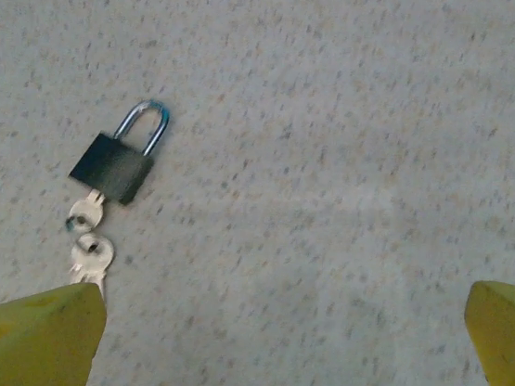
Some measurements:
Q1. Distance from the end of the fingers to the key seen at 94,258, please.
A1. Approximately 12.5cm.

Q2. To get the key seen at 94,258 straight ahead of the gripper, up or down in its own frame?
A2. It's down.

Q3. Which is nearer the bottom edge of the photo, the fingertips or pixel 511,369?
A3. Pixel 511,369 is closer to the bottom edge than the fingertips.

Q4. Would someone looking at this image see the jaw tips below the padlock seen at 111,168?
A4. Yes.

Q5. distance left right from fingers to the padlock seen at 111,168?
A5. Maybe 8.6cm to the left.

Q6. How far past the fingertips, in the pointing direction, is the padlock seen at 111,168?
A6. About 9.6cm along the axis.

